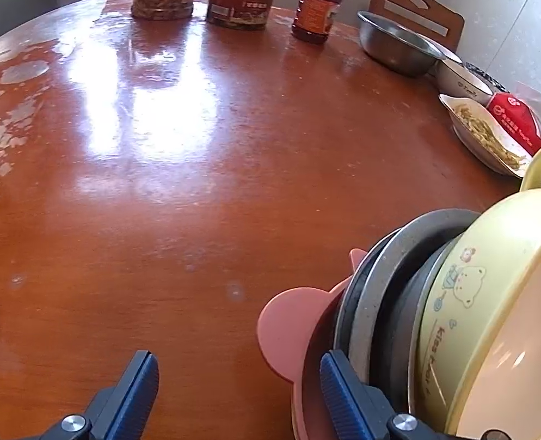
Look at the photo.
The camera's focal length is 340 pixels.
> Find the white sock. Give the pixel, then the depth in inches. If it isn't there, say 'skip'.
skip
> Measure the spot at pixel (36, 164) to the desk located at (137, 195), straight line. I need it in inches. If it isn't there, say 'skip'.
3.6
